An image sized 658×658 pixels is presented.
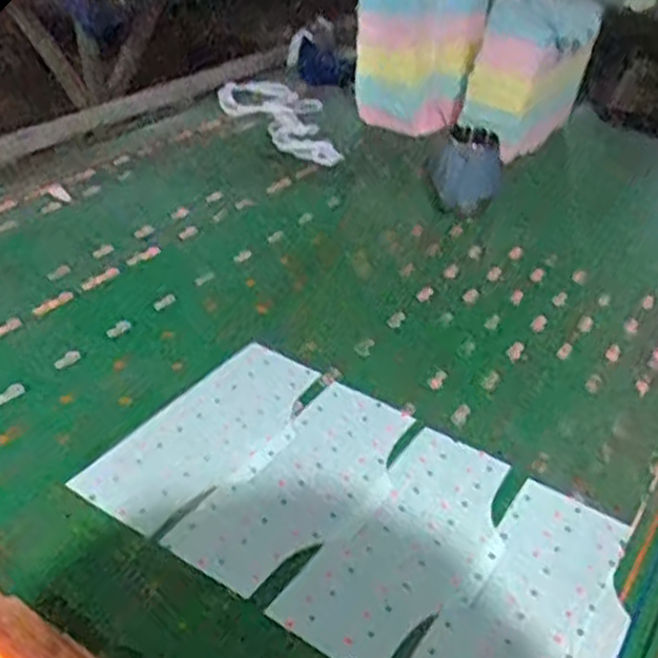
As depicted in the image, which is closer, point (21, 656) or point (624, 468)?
point (21, 656)

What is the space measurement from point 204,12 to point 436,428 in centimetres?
193.9

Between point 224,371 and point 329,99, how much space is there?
106.4 centimetres

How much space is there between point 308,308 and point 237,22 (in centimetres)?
168.7

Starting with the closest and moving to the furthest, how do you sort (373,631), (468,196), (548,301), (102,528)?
(373,631), (102,528), (548,301), (468,196)

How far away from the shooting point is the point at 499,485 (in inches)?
31.71

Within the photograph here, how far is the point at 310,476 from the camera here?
80.1cm

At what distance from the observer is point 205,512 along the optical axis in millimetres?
753

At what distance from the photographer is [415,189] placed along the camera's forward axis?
133.5 cm

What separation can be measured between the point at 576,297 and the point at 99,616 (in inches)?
29.57

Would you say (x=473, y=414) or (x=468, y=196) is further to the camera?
(x=468, y=196)

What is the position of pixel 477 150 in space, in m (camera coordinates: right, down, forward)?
(0.228, -0.274, 1.216)

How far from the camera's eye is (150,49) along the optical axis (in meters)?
2.422

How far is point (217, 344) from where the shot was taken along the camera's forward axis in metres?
0.980

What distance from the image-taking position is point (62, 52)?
7.636 ft

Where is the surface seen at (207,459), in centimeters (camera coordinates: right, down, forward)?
(-12.1, 13.0, 80.8)

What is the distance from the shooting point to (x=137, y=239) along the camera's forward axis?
3.856 feet

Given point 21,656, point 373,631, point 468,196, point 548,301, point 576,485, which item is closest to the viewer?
point 21,656

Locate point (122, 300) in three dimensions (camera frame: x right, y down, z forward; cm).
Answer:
(-26.6, -3.8, 104.7)

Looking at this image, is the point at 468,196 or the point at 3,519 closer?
the point at 3,519

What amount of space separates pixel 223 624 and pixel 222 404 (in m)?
0.272

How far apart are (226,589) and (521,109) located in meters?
1.153

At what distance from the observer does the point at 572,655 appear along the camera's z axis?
0.652 metres
